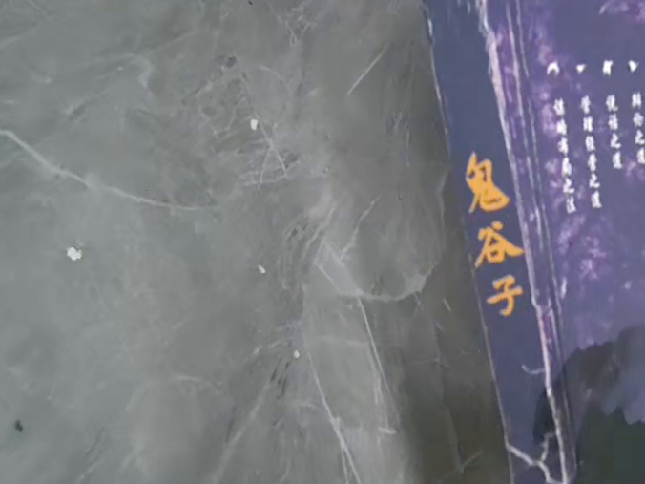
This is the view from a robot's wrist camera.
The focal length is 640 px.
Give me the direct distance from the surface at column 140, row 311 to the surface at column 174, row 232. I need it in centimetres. 3.6
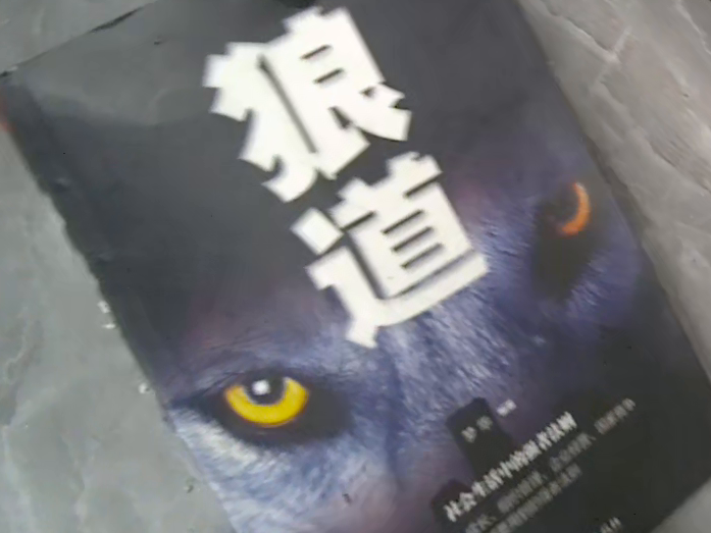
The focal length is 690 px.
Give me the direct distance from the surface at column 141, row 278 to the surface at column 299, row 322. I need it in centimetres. 4.3
